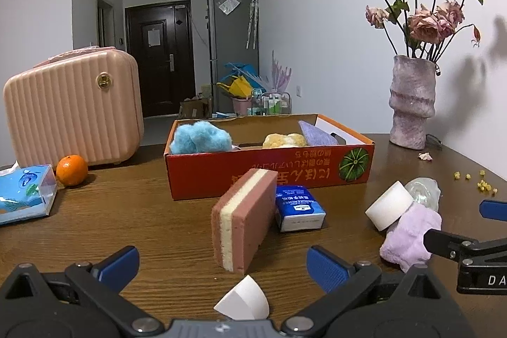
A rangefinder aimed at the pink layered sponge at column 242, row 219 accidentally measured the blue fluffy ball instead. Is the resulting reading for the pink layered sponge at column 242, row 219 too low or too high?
too high

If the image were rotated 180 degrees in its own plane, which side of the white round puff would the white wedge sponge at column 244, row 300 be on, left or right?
right

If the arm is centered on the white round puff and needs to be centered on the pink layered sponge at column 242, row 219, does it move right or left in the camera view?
left

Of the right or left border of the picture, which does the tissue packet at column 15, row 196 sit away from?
right

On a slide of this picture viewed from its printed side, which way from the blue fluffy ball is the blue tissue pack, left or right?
right

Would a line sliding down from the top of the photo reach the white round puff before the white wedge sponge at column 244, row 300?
yes

